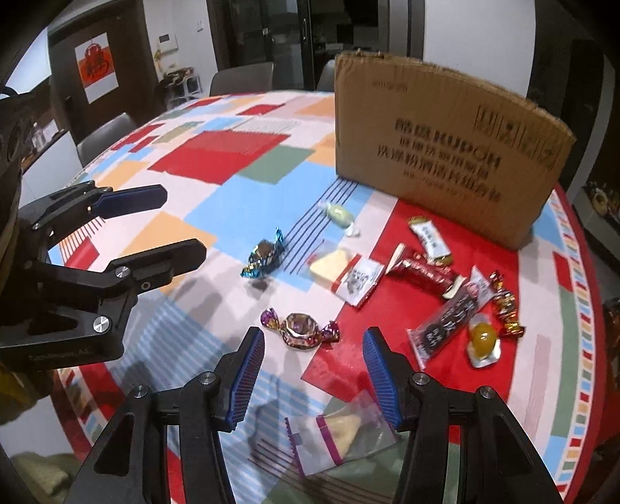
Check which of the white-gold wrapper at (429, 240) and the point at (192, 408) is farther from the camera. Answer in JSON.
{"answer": "white-gold wrapper at (429, 240)"}
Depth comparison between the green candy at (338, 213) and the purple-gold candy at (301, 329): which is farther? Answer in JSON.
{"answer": "green candy"}
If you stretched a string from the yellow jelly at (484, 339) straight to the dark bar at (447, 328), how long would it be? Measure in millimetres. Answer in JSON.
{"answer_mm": 35}
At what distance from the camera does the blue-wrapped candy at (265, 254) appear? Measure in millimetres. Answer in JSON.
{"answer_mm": 193}
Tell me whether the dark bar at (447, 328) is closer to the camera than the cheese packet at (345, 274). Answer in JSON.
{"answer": true}
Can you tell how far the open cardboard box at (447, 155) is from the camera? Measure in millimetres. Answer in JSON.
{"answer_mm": 182}
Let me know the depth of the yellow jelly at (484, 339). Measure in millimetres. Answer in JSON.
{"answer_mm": 134}
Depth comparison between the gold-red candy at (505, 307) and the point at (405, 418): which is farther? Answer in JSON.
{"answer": "gold-red candy at (505, 307)"}
